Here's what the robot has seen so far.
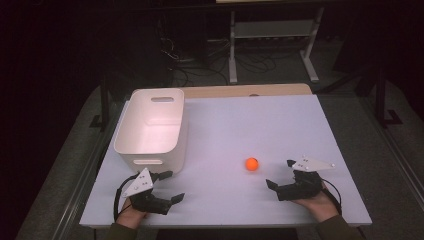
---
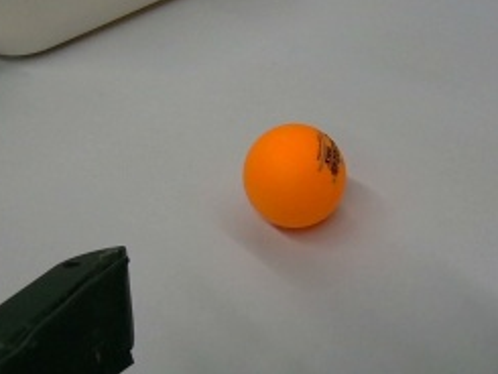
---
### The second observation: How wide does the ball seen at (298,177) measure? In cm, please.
3.9

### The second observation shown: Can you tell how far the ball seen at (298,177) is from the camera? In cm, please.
15.6

